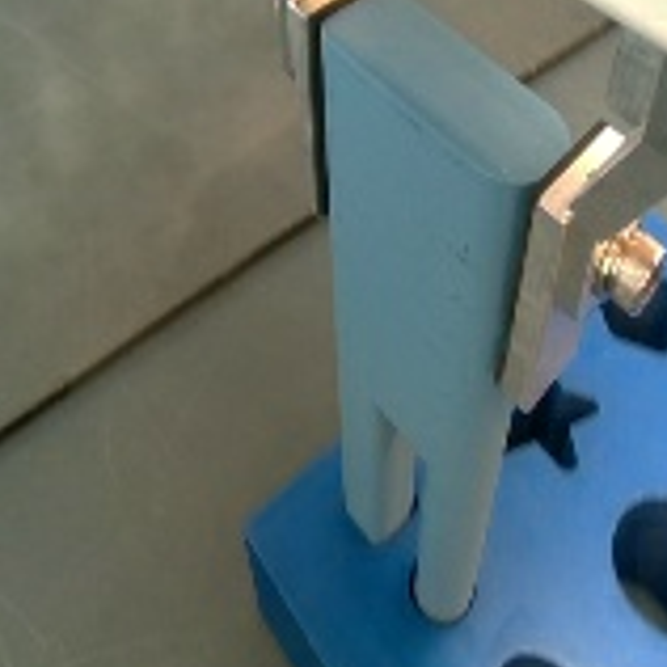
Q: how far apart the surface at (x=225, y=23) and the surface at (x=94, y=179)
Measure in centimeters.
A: About 9.4 cm.
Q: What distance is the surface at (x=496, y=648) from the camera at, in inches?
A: Roughly 8.2 in.
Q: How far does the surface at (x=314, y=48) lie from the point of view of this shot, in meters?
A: That's 0.143 m.
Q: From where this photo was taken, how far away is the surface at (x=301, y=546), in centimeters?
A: Roughly 23.2 cm.
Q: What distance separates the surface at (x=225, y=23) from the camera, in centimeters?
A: I'd say 36.5 cm.
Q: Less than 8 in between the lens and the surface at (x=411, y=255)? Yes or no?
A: Yes.
